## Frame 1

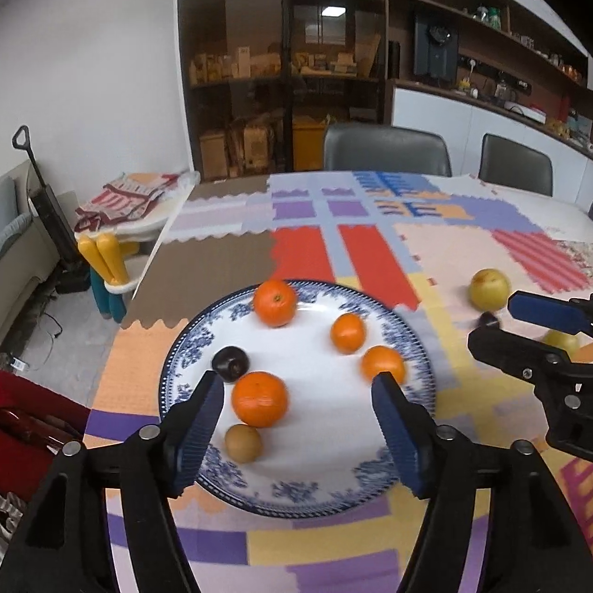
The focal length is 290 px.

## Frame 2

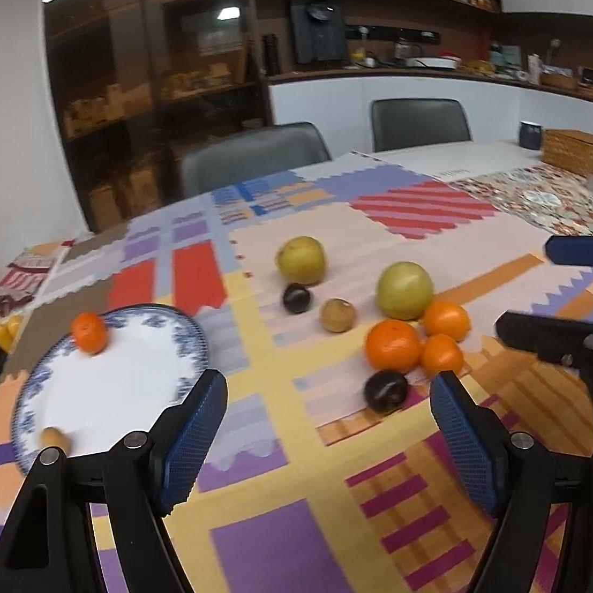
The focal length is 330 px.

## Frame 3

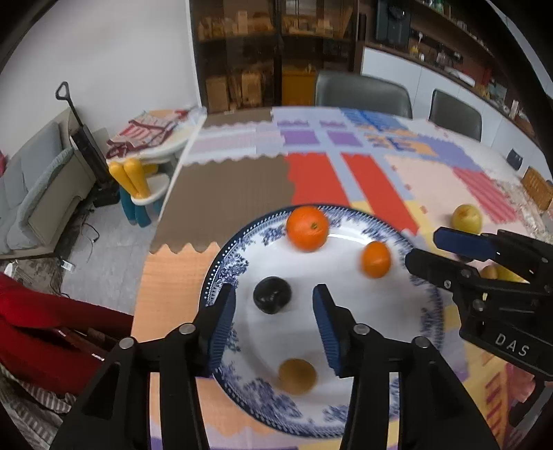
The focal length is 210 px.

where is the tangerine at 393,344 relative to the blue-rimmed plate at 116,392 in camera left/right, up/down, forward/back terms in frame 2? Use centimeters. 22.0 centimeters to the right; 5.1 centimeters up; 1.3 centimeters back
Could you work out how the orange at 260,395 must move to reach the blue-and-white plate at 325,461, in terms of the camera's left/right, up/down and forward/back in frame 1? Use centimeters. 4.2 centimeters to the right; 4.6 centimeters down; 0.6 centimeters back
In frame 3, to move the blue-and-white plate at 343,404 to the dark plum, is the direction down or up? up
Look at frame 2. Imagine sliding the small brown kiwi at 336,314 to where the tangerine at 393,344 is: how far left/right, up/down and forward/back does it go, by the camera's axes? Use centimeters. 3.6 centimeters to the right; 1.6 centimeters down; 4.6 centimeters back
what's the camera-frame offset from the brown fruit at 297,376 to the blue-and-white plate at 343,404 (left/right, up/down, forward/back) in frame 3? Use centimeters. 3.4 centimeters to the right; 3.1 centimeters down; 0.4 centimeters back
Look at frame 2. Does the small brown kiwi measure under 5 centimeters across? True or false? true
